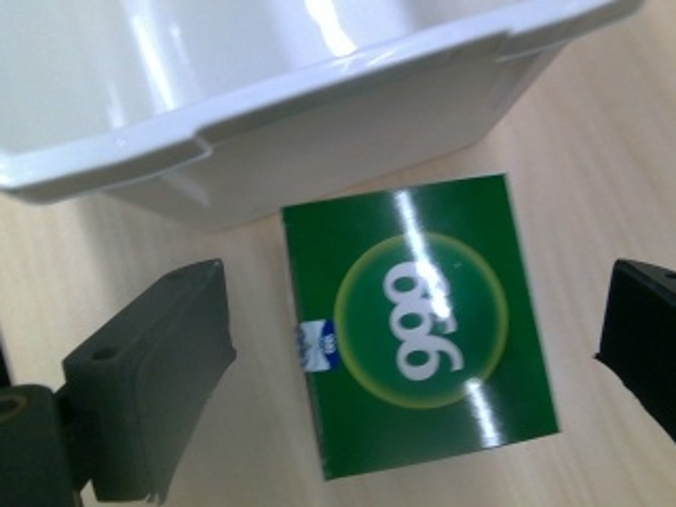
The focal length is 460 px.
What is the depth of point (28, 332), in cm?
21.0
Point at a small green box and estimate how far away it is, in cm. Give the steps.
Position in the image: (423, 358)
Endpoints: (391, 192), (441, 457)
Span in pixels = sqrt((441 - 391)^2 + (457 - 192)^2) = 270 px
Physical span ≈ 8.4 cm
Distance = focal length * physical span / span in pixels = 460 * 8.4 / 270 = 14.3 cm
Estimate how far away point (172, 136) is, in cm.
9.3
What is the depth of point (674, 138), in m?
0.23
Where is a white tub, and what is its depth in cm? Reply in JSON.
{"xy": [216, 108], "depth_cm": 9.4}
